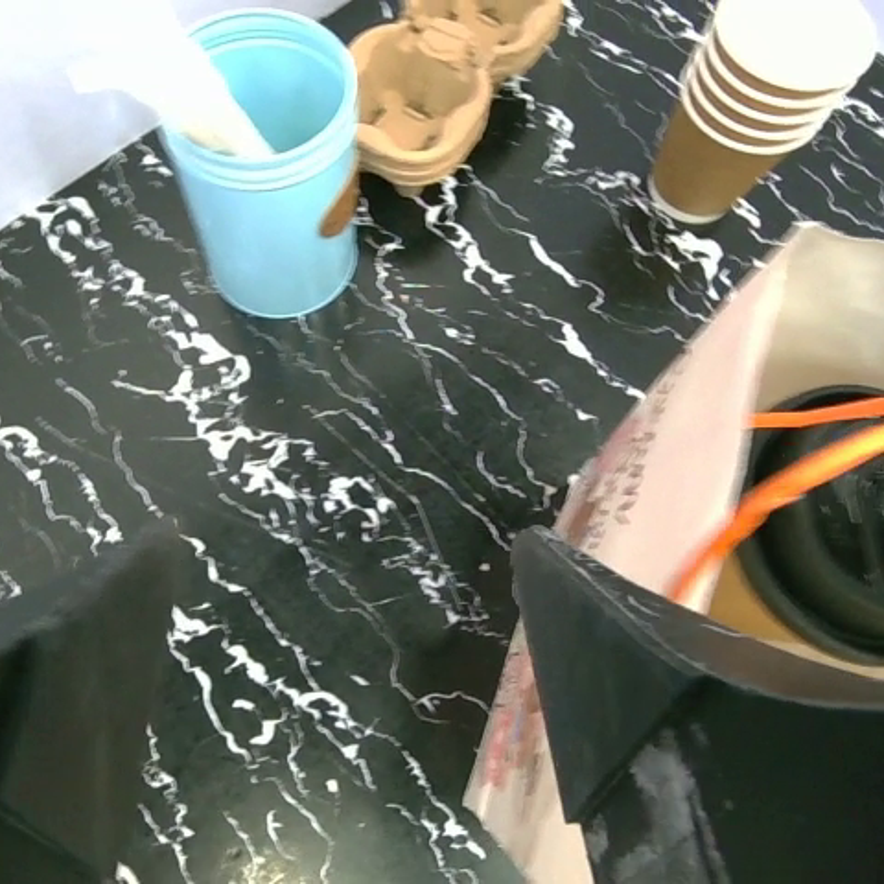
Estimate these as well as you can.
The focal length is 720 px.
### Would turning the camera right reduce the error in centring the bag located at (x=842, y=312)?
yes

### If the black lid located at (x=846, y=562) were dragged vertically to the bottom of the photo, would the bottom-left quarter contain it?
no

